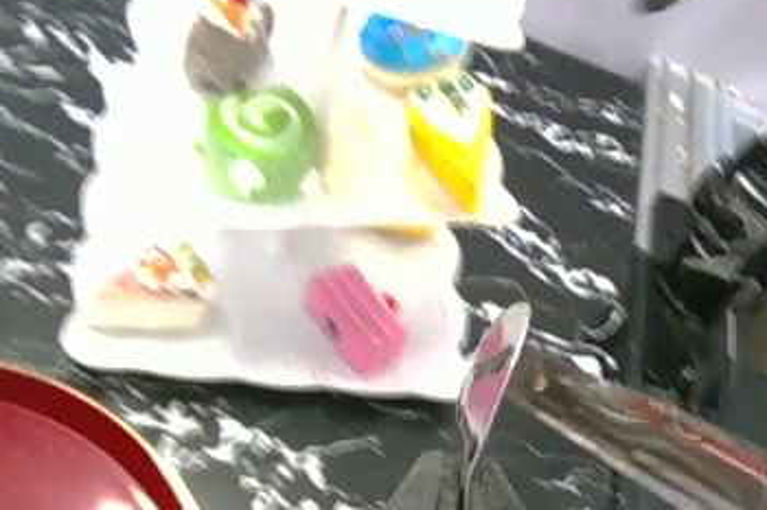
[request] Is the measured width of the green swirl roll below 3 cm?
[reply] no
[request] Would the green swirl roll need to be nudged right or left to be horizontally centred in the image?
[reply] right
